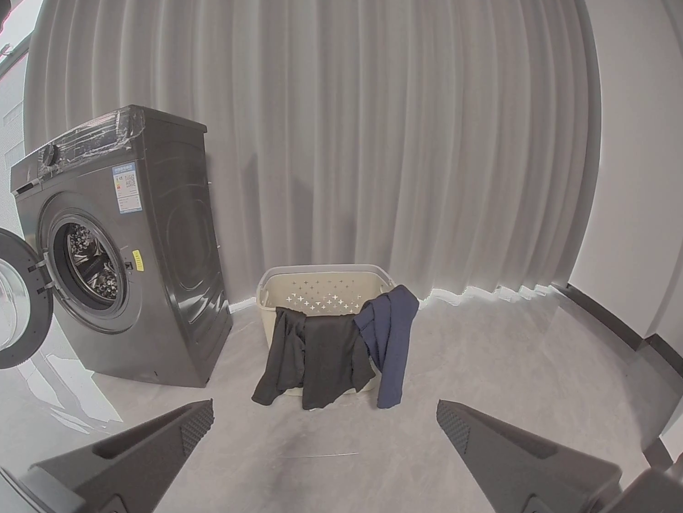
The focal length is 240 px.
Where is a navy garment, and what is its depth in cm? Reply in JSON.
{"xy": [384, 321], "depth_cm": 56.6}
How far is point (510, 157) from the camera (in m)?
0.941
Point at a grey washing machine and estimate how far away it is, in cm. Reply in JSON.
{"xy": [112, 199], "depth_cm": 44.1}
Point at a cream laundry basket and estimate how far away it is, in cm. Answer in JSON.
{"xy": [314, 290], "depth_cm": 83.2}
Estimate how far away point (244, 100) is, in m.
0.818
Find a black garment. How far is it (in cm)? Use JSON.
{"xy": [316, 353], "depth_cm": 58.4}
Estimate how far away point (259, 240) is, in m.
1.073
